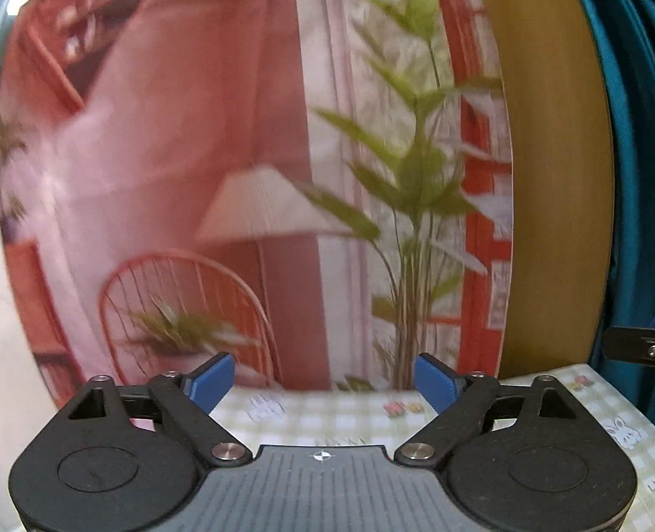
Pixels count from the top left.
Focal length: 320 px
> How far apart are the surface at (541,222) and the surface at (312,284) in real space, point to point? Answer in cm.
About 53.4 centimetres.
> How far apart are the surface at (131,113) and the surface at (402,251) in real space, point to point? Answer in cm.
About 55.3 centimetres.
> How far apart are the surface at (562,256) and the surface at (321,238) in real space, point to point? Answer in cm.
About 57.7 centimetres.
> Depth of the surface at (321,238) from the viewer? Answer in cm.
About 53.5 centimetres.
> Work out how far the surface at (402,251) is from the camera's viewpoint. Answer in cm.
About 55.8 centimetres.
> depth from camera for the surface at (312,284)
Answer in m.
About 0.555 metres.
